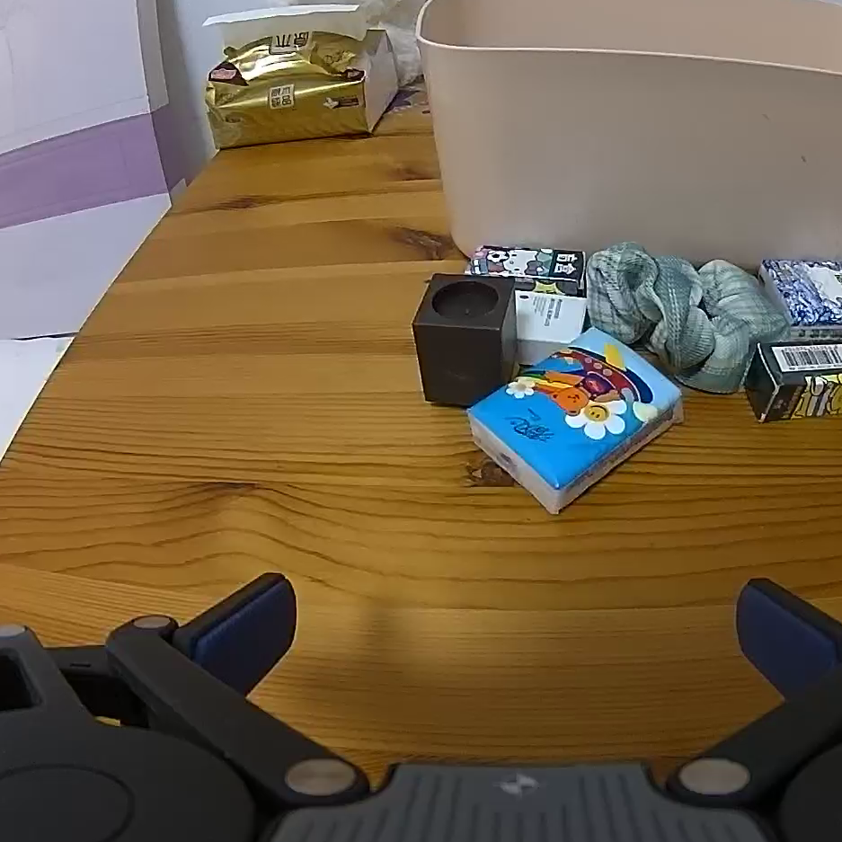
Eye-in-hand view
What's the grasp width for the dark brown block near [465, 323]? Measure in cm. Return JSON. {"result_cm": 3.6}
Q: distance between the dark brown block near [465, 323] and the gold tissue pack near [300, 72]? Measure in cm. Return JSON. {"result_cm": 34.6}
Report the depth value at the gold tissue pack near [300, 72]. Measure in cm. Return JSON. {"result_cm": 44.3}
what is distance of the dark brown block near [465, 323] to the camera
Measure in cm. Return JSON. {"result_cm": 23.3}
